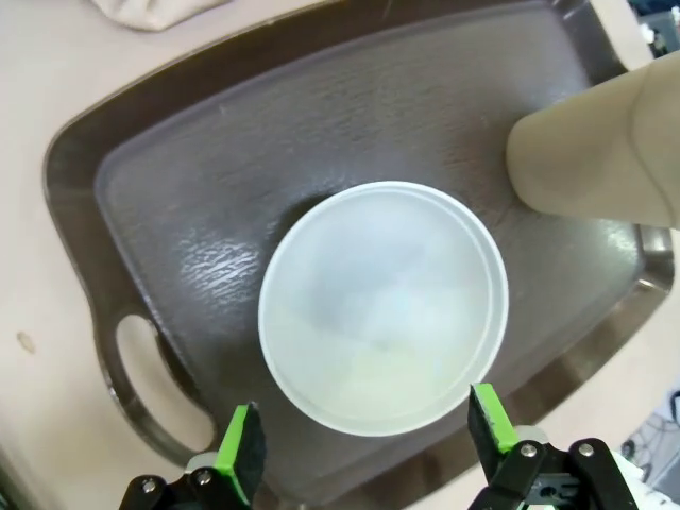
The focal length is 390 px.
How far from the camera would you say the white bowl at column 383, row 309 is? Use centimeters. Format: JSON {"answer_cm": 20.3}
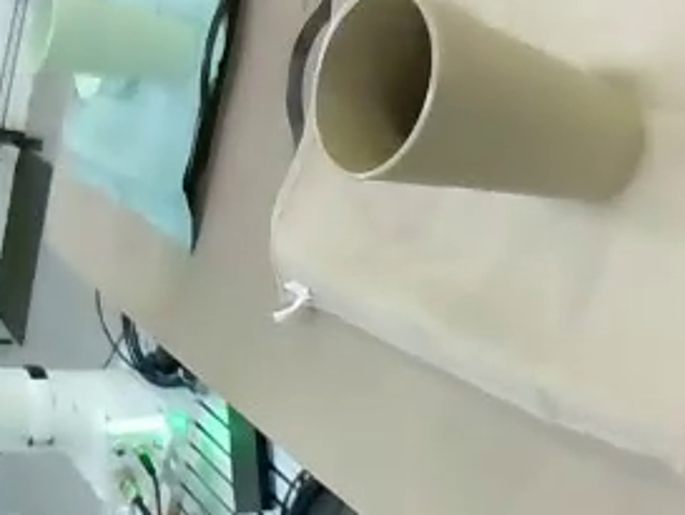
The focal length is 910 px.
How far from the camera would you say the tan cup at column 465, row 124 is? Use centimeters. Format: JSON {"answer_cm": 37.6}
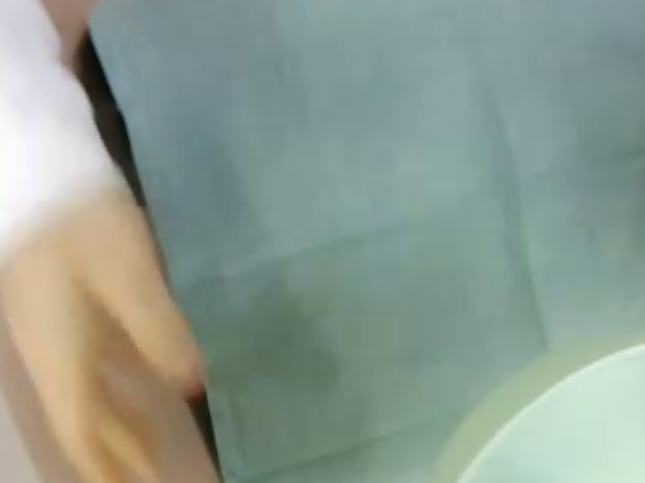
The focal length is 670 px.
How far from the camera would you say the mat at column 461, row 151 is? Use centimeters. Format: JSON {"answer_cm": 36.1}
